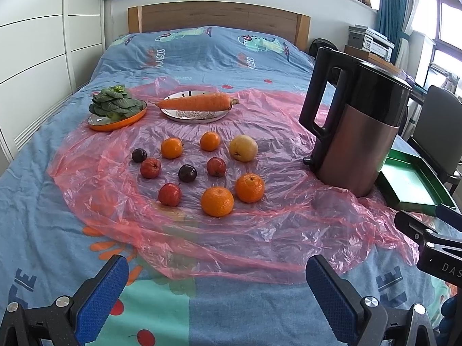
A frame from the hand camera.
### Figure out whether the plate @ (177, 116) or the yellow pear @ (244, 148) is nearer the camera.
The closer one is the yellow pear.

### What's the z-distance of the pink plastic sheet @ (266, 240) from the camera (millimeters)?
260 millimeters.

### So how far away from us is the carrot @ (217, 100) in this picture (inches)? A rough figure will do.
19 inches from the camera.

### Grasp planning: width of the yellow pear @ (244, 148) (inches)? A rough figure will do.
Probably around 2 inches.

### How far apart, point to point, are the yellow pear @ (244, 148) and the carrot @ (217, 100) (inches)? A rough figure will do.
That's roughly 8 inches.

